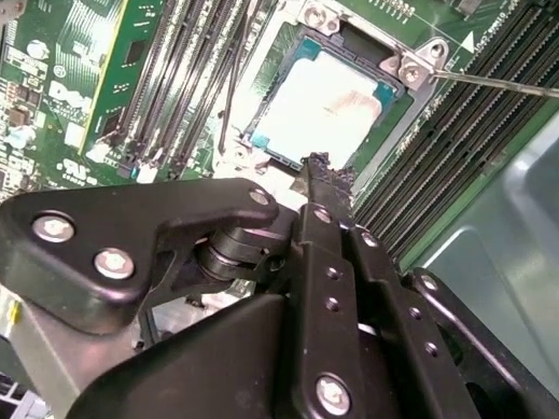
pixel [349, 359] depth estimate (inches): 3
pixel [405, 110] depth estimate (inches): 8
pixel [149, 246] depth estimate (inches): 3
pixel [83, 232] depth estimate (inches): 3
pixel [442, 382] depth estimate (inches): 3
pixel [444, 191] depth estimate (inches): 8
